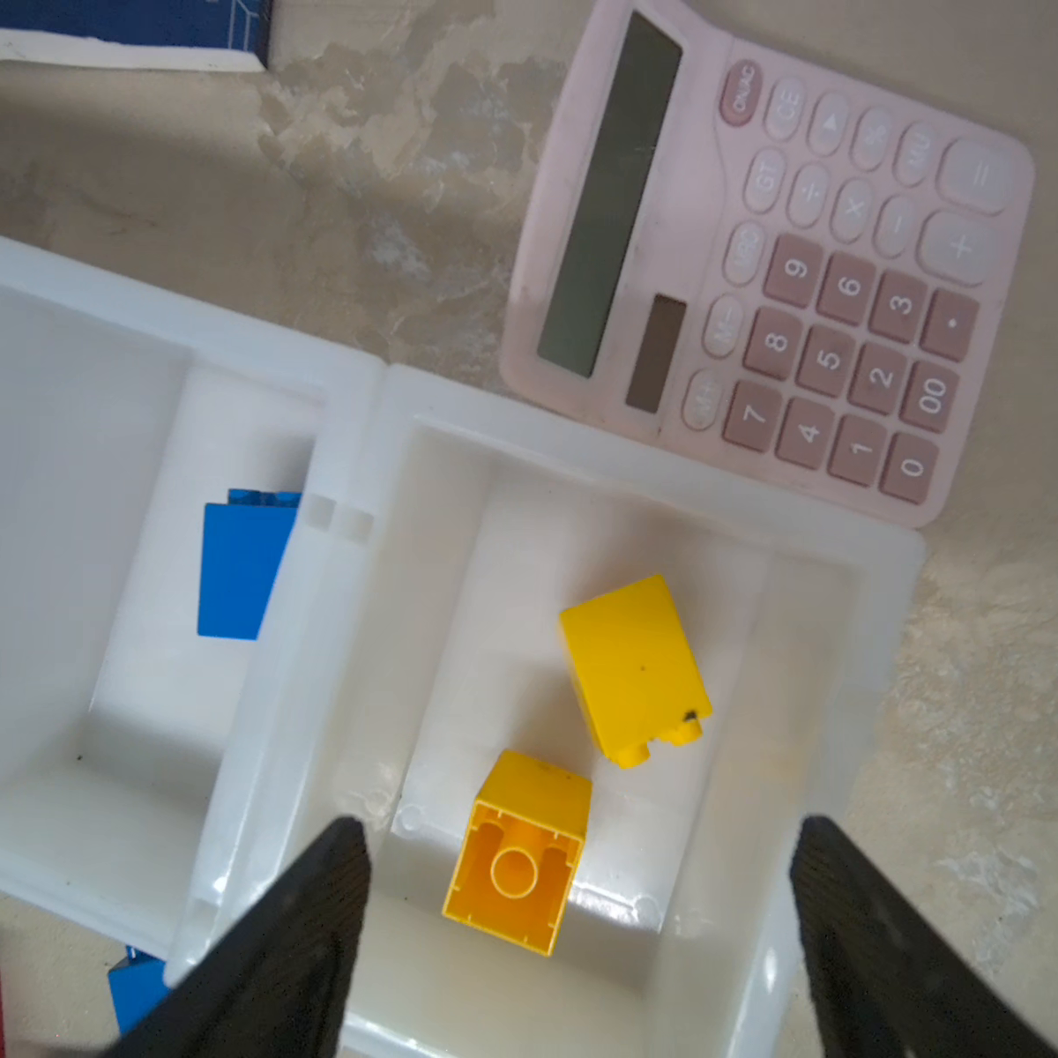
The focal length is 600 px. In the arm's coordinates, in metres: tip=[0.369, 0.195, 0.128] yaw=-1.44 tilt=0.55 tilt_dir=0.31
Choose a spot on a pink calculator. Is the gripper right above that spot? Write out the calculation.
Pink calculator: pixel (763, 266)
Where the gripper would land: (604, 733)
Error right in the image ≈ 0.049 m
Error up in the image ≈ 0.129 m
Image right, in the arm's axes = (cos(yaw), sin(yaw)) = (cos(-1.44), sin(-1.44)) = (0.130, -0.991)
Image up, in the arm's axes = (-sin(yaw), cos(yaw)) = (0.991, 0.130)
Move = error right * image right + error up * image up = 0.049 * (0.130, -0.991) + 0.129 * (0.991, 0.130) = (0.134, -0.032) m
Goal = tip + move = (0.369, 0.195) + (0.134, -0.032) = (0.503, 0.163) m
Length of the move = sqrt(0.134^2 + (-0.032)^2) = 0.138 m
Lined up (within 0.02 m)? 0.138 >= 0.02, so no
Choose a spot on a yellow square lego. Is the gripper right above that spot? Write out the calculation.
Yellow square lego: pixel (629, 648)
Where the gripper would land: (604, 733)
Error right in the image ≈ 0.007 m
Error up in the image ≈ 0.022 m
Image right, in the arm's axes = (cos(yaw), sin(yaw)) = (cos(-1.44), sin(-1.44)) = (0.130, -0.991)
Image up, in the arm's axes = (-sin(yaw), cos(yaw)) = (0.991, 0.130)
Move = error right * image right + error up * image up = 0.007 * (0.130, -0.991) + 0.022 * (0.991, 0.130) = (0.023, -0.004) m
Goal = tip + move = (0.369, 0.195) + (0.023, -0.004) = (0.392, 0.191) m
Length of the move = sqrt(0.023^2 + (-0.004)^2) = 0.023 m
Lined up (within 0.02 m)? 0.023 >= 0.02, so no
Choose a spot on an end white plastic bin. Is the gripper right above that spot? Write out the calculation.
End white plastic bin: pixel (5, 721)
Where the gripper would land: (604, 733)
Error right in the image ≈ -0.191 m
Error up in the image ≈ -0.002 m
Image right, in the arm's axes = (cos(yaw), sin(yaw)) = (cos(-1.44), sin(-1.44)) = (0.130, -0.991)
Image up, in the arm's axes = (-sin(yaw), cos(yaw)) = (0.991, 0.130)
Move = error right * image right + error up * image up = -0.191 * (0.130, -0.991) + (-0.002) * (0.991, 0.130) = (-0.027, 0.189) m
Goal = tip + move = (0.369, 0.195) + (-0.027, 0.189) = (0.342, 0.384) m
Length of the move = sqrt((-0.027)^2 + 0.189^2) = 0.191 m
Lined up (within 0.02 m)? 0.191 >= 0.02, so no
